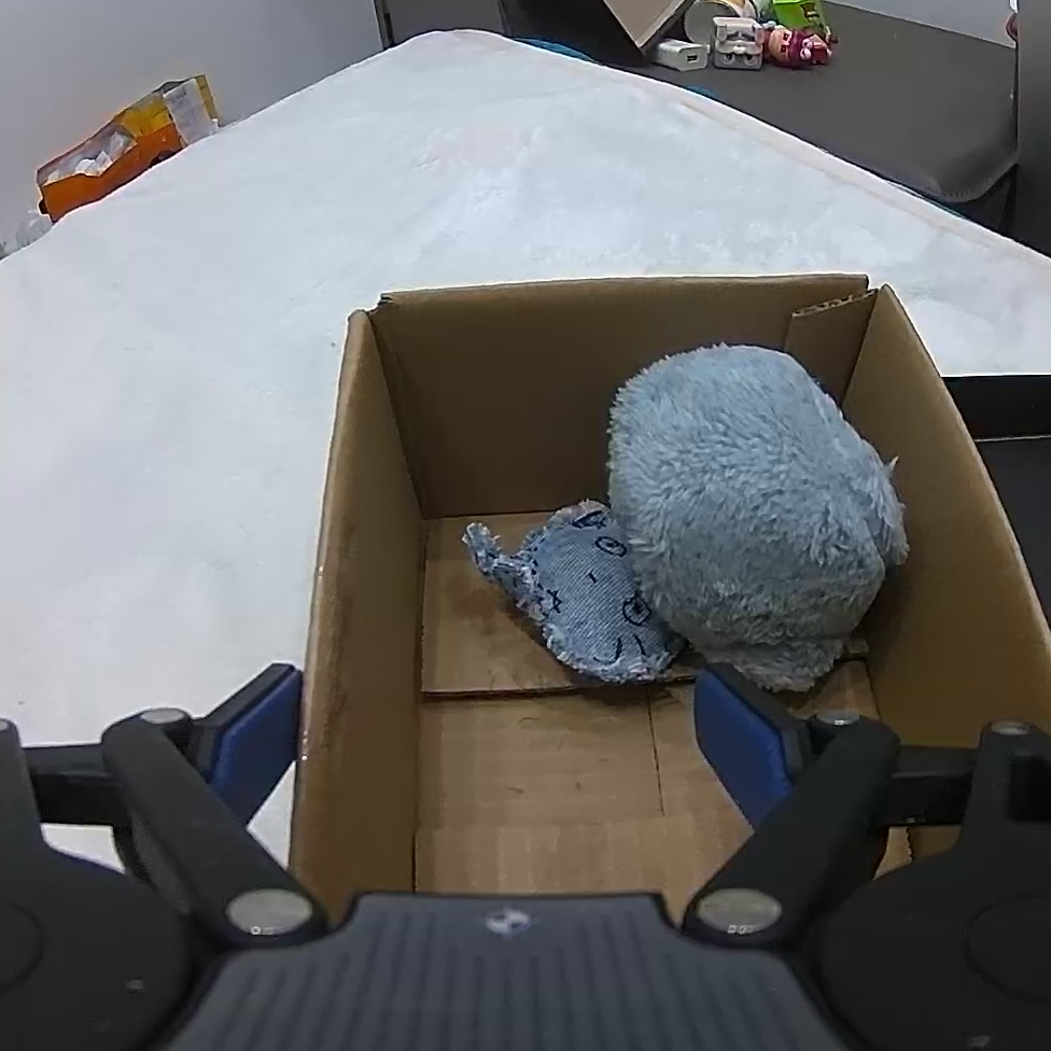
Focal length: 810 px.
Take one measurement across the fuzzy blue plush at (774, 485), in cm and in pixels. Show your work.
Actual size ≈ 6.7 cm
Edges: (646, 596), (848, 423)
Apparent size = √((848 − 646)² + (596 − 423)²) = 266 px
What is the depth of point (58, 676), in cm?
27.4
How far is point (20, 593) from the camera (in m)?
0.302
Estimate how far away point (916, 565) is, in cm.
19.3
